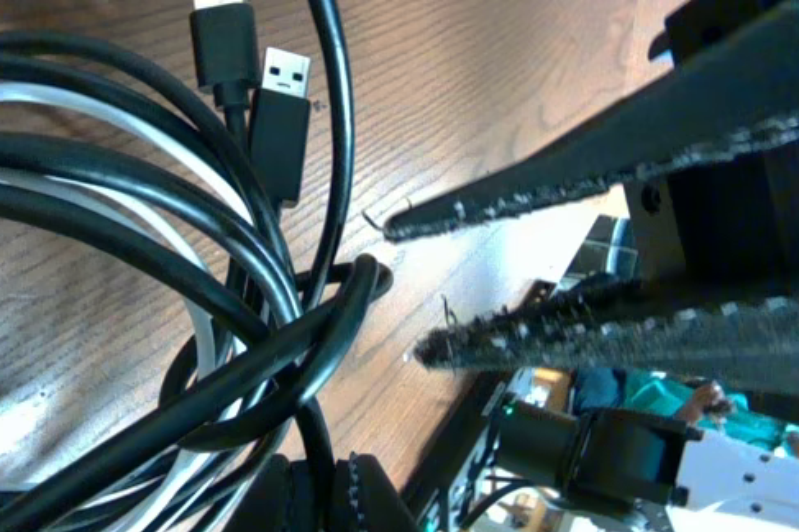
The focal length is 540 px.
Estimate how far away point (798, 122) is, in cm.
8.8
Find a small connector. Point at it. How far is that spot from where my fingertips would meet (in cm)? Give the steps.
Where the fingertips would meet: pixel (316, 485), depth ≈ 9.5 cm
Small connector: pixel (279, 120), depth ≈ 11.9 cm
Ahead = object depth - fingertip depth = 11.9 - 9.5 = 2.4 cm
Right of the fingertips ≈ -0.8 cm
Down from the fingertips ≈ -7.3 cm
Straight-line distance = sqrt(ahead^2 + right^2 + down^2) = sqrt(2.4^2 + (-0.8)^2 + (-7.3)^2) = 7.7 cm
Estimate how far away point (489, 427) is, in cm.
44.2
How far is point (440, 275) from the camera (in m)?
0.36
